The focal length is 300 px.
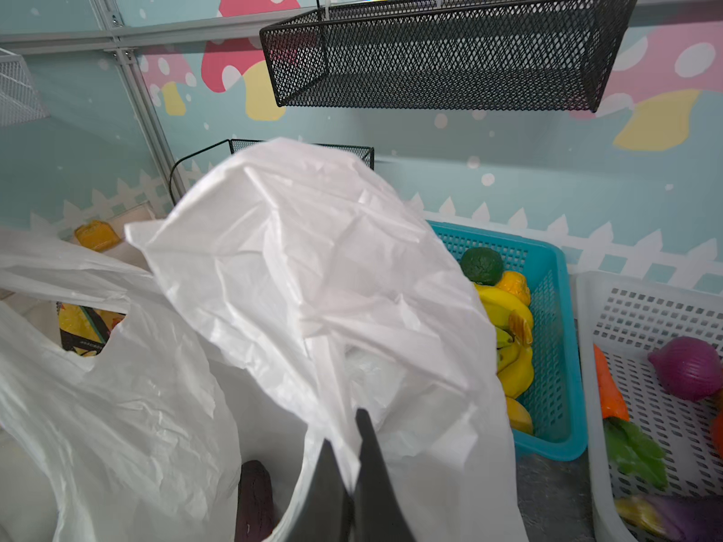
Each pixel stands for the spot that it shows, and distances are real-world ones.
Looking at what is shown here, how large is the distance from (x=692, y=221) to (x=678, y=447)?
0.281 meters

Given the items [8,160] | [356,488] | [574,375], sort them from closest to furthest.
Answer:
[356,488] < [574,375] < [8,160]

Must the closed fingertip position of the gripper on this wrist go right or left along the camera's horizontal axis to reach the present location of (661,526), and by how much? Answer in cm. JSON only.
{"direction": "right", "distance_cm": 27.8}

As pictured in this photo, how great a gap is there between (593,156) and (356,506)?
54.3cm

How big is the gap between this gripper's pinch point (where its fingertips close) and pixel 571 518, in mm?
381

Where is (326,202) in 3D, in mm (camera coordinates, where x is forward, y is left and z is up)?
(96, 11, 21)

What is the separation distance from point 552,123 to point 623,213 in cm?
16.8

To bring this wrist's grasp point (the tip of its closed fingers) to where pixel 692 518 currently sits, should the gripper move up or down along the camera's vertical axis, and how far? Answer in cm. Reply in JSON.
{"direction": "down", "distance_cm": 16.5}

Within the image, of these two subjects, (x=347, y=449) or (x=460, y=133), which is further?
(x=460, y=133)

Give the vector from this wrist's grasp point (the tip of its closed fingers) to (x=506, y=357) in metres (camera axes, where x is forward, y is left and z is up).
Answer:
(0.314, -0.195, -0.059)

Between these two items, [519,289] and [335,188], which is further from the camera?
[519,289]

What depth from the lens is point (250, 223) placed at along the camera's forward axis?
0.305 feet

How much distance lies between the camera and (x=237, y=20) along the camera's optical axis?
499 mm

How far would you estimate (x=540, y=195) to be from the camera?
0.496 meters

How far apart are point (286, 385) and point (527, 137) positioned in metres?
0.513

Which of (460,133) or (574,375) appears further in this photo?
(460,133)

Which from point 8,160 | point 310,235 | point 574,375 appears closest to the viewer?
point 310,235

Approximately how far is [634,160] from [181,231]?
1.846 ft

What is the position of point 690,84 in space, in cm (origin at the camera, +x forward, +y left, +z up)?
(36.5, -39.1, 20.8)

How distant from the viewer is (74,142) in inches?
24.42

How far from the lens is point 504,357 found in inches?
16.21

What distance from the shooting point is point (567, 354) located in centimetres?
36.0

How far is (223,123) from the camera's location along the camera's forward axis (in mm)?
675

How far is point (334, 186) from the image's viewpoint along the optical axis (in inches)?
3.93

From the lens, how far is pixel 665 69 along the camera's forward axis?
0.367 m

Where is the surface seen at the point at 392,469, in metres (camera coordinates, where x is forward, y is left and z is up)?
(0.095, -0.009, -0.057)

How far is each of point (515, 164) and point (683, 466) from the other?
40.4 cm
